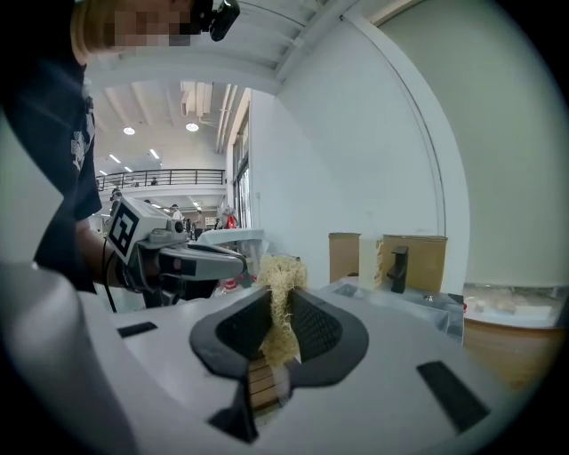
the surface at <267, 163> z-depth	167.1 centimeters.
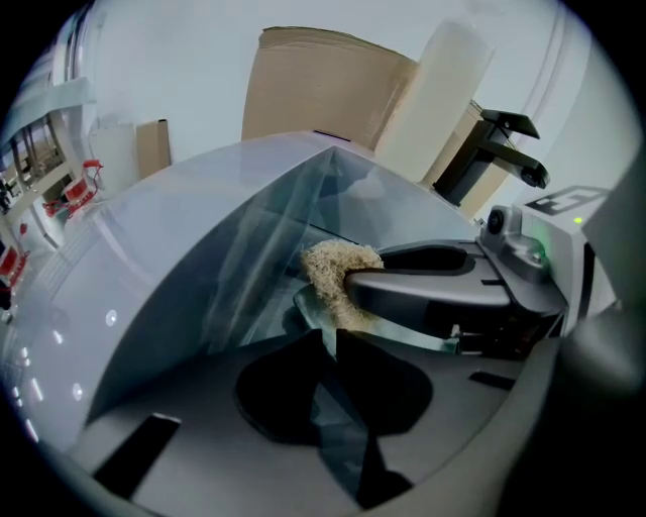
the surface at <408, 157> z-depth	15.2 centimeters.
